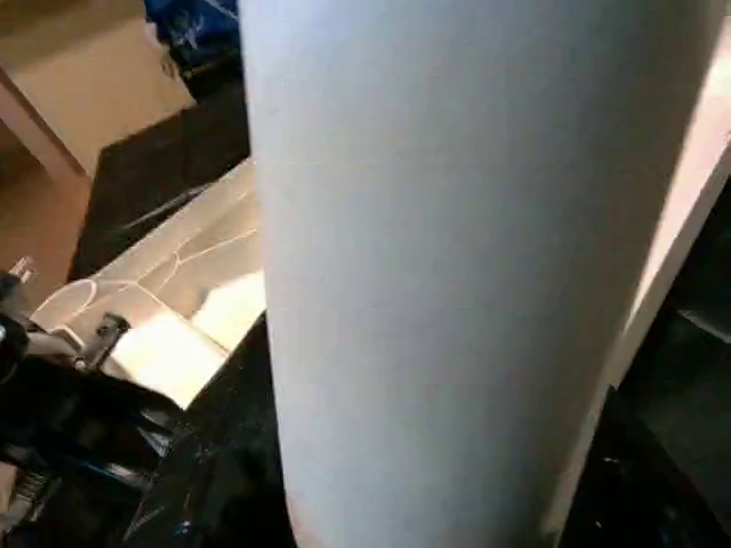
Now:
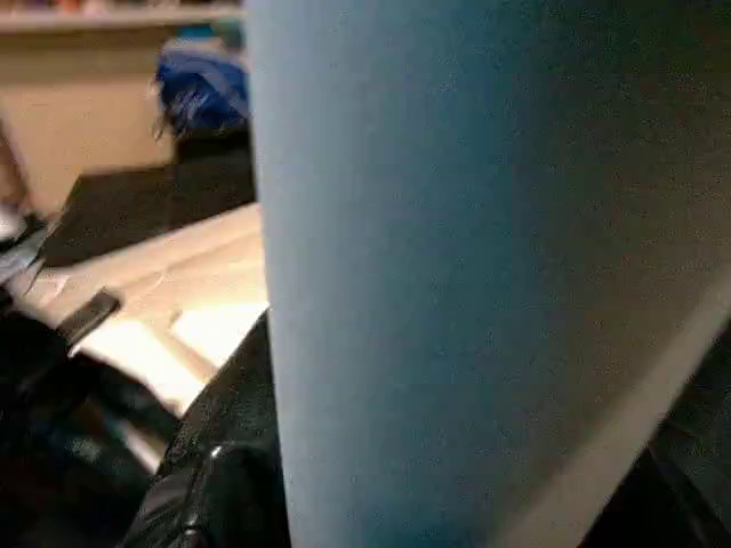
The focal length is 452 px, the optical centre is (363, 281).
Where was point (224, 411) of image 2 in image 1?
on the gripper
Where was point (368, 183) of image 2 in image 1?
out of view
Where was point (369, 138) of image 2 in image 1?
out of view
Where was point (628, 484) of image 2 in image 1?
on the gripper
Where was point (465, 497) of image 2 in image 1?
out of view
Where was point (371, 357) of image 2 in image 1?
out of view
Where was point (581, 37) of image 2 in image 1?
out of view
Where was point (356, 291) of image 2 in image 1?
out of view
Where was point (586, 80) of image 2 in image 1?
out of view
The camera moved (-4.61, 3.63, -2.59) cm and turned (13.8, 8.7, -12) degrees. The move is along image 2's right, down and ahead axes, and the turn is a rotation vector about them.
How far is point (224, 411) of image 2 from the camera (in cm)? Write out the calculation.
Same point in image 1: it moves with the camera, so can't triangulate
Depth by eye ~ 6.9 cm
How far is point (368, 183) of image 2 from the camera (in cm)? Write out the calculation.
Same point in image 1: out of view, so can't triangulate
Depth by eye ~ 4.4 cm
